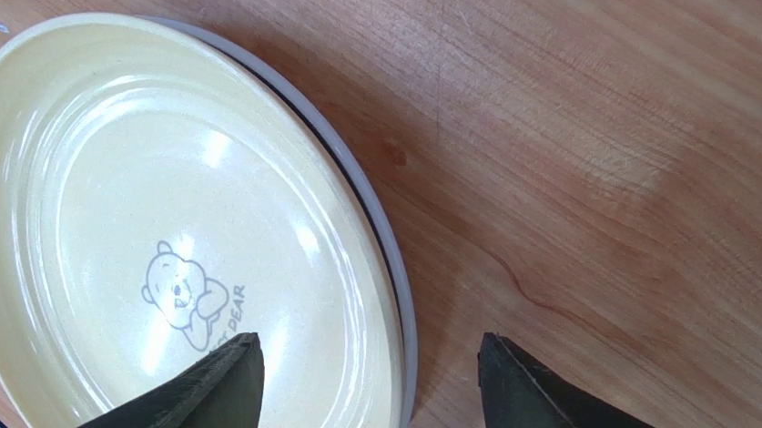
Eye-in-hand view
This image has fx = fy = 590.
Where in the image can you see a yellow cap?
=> I don't see the yellow cap anywhere in the frame.
